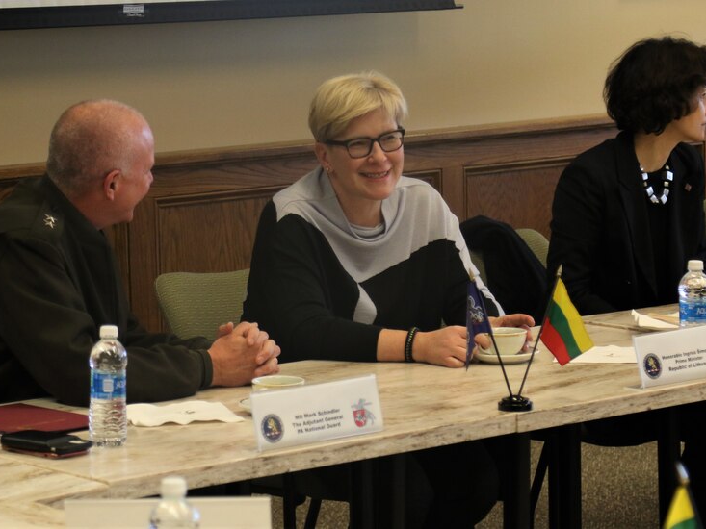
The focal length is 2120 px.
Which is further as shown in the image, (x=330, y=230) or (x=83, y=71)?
(x=83, y=71)

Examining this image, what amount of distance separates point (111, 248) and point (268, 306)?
78 cm

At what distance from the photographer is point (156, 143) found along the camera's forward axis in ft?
27.5

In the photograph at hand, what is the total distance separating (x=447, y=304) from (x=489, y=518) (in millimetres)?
1416

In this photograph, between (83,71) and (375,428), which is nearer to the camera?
(375,428)

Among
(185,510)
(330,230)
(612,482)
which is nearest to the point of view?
(185,510)

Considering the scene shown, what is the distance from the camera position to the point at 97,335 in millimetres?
4486

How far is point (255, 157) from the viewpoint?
333 inches

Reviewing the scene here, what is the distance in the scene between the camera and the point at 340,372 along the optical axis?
4.80 metres

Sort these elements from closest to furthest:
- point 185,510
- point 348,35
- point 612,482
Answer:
point 185,510 → point 612,482 → point 348,35

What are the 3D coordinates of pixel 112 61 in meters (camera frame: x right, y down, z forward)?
(-0.93, -0.79, 8.18)

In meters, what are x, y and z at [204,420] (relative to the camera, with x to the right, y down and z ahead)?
(-0.29, 0.30, 4.08)

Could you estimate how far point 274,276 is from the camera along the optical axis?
5.38 m

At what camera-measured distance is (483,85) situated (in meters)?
9.73

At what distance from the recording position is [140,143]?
475 cm

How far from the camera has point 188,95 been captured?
27.8 feet

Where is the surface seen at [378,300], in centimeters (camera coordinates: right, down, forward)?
(7, 10, 561)

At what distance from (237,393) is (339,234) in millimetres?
1091

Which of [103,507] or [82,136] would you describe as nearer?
[103,507]

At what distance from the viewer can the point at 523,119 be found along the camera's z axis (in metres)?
9.94

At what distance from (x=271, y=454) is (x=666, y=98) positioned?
3.32 metres

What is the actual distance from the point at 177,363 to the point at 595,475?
350cm

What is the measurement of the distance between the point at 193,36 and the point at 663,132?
243 centimetres
